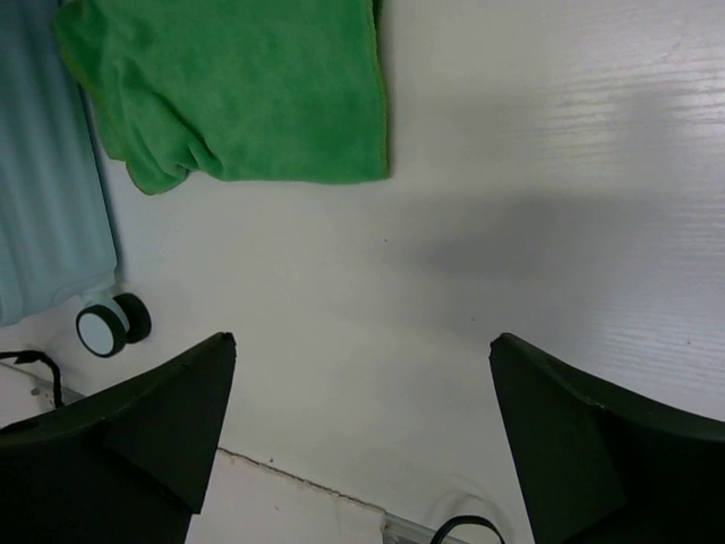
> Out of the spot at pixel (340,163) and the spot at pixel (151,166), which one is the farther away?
the spot at pixel (151,166)
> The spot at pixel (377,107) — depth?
26 cm
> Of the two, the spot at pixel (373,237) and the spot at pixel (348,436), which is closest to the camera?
the spot at pixel (373,237)
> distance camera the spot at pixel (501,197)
25 cm
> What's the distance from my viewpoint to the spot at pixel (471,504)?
33 cm
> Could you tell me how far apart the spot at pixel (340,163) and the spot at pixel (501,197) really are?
10 cm
